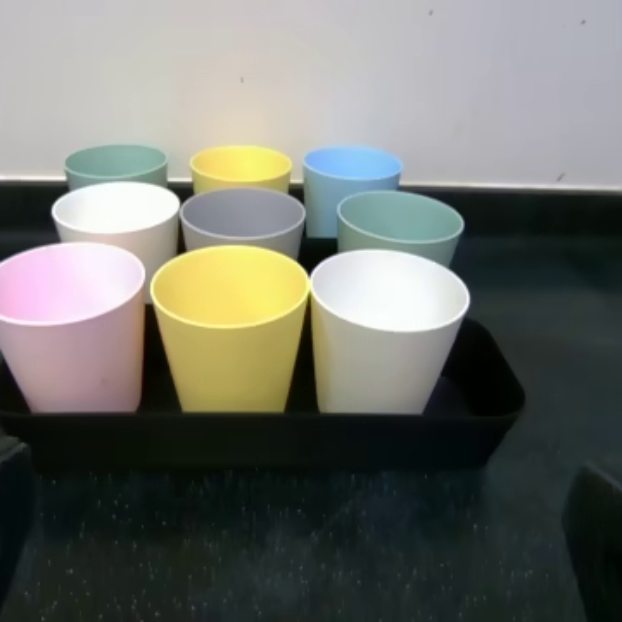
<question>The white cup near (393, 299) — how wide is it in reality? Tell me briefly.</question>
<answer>Probably around 6 centimeters.</answer>
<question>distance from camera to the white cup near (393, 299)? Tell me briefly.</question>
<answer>Around 30 centimeters.</answer>
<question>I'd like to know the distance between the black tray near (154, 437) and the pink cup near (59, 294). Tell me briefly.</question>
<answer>roughly 9 centimeters</answer>
